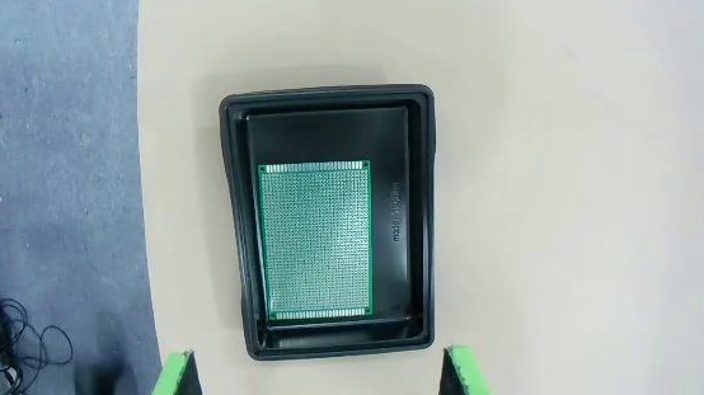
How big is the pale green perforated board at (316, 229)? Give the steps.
Real size ≈ 11.7 cm
Opposite edges: (314, 164), (320, 317)
Size in the image = √((320 - 314)² + (317 - 164)²) = 153 px
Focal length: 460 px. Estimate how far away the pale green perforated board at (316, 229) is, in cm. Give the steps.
Distance from the camera = focal length · real size / size in the image = 460 · 11.7 / 153 = 35.2 cm
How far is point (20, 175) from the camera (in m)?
1.160
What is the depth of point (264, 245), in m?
0.330
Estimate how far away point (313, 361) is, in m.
0.358
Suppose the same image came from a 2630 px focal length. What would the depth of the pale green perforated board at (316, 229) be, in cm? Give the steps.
Distance from the camera = focal length · real size / size in the image = 2630 · 11.7 / 153 = 201.1 cm
